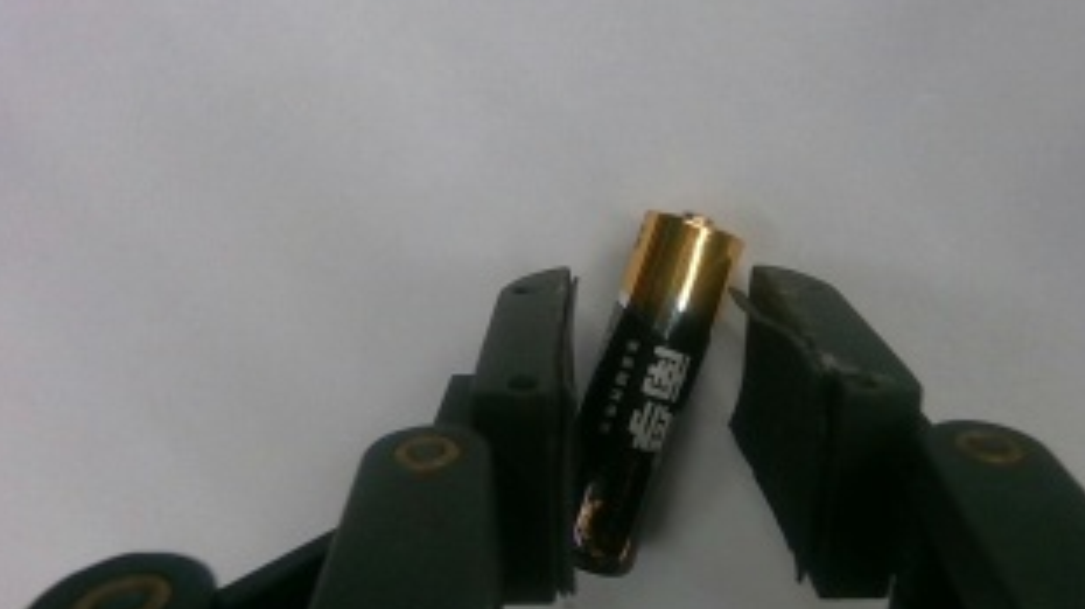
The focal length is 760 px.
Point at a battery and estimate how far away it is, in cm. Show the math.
Position in the image: (684, 253)
Edges: (592, 375), (682, 406)
Size in pixels = sqrt((682 - 592)^2 + (406 - 375)^2) = 95 px
Real size: about 1.3 cm
Depth = focal length * real size / size in pixels = 760 * 1.3 / 95 = 10.4 cm
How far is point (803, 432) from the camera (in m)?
0.08
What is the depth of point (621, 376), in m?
0.10
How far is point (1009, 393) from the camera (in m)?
0.11
